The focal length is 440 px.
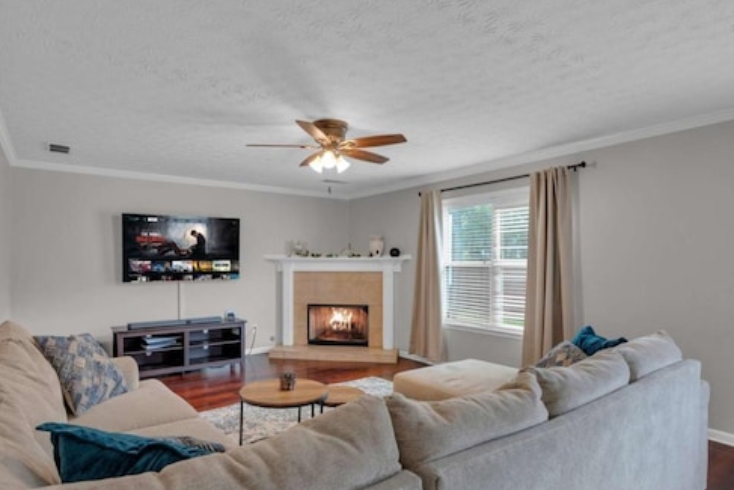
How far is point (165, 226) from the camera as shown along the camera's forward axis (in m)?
5.09

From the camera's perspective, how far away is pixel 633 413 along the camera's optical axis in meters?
1.80

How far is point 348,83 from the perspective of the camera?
267cm

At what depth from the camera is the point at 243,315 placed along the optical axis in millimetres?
5805

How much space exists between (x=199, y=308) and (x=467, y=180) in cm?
363

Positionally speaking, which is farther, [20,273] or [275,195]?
[275,195]

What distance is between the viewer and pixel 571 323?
13.4ft

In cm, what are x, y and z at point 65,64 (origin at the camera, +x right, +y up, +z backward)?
(-163, 97, -235)

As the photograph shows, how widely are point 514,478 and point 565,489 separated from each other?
11.5 inches

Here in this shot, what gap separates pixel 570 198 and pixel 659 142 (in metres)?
0.78

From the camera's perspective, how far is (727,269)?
3308 mm

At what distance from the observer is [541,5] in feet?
6.41

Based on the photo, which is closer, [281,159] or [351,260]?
[281,159]

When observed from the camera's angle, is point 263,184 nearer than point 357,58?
No

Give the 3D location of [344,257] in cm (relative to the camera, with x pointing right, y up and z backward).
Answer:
(-32, -18, -605)

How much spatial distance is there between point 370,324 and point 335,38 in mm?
4266

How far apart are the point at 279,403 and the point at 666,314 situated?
3092 millimetres

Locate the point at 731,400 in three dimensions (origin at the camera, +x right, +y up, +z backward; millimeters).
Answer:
(2628, -1130, -3268)

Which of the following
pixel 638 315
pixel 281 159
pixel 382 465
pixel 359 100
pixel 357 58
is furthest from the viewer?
pixel 281 159

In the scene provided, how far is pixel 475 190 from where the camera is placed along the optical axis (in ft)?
16.6

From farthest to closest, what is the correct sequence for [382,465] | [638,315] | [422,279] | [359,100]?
[422,279], [638,315], [359,100], [382,465]

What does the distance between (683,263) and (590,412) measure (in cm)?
254

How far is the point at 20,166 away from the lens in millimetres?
4364
